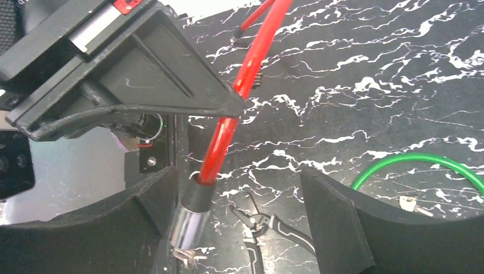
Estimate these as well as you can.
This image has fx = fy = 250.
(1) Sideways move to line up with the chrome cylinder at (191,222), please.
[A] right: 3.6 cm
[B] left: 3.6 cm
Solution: [B]
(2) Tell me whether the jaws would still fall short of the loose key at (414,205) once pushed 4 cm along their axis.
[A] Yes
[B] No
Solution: [A]
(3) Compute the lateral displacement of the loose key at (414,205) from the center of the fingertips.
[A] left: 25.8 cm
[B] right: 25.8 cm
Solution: [B]
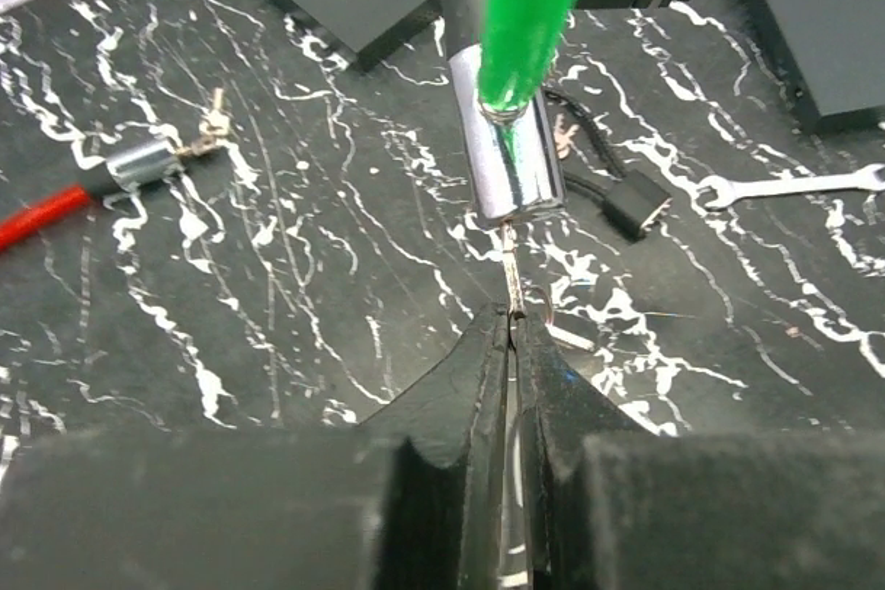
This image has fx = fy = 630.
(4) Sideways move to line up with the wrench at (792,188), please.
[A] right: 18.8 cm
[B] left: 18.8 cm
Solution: [A]
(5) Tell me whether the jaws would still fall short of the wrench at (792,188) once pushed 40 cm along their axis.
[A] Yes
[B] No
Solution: [B]
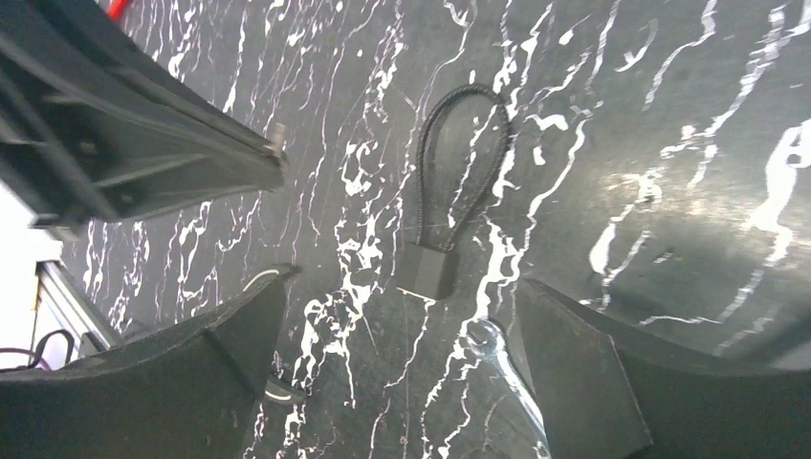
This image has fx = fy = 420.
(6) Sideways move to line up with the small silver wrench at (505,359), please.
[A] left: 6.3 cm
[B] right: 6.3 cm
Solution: [B]
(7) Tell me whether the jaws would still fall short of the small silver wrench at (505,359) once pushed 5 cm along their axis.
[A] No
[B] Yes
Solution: [A]
